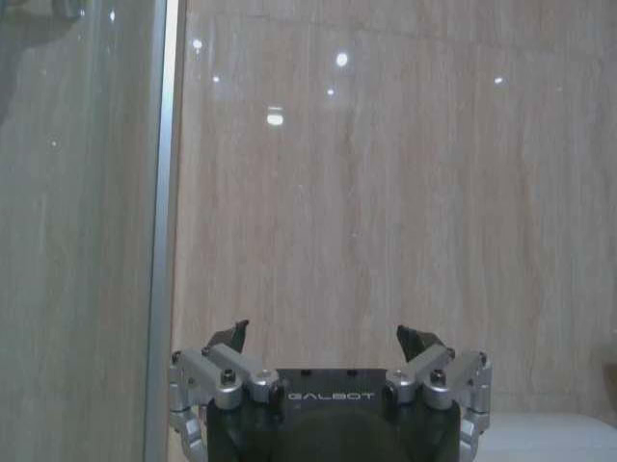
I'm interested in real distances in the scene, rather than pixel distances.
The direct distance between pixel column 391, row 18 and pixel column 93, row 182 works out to 66 centimetres.
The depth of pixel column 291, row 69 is 65 centimetres.
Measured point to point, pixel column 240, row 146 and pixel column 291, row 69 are 17 centimetres apart.
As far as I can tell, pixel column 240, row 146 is 62 centimetres from the camera.
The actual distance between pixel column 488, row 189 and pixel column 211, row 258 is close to 59 centimetres.
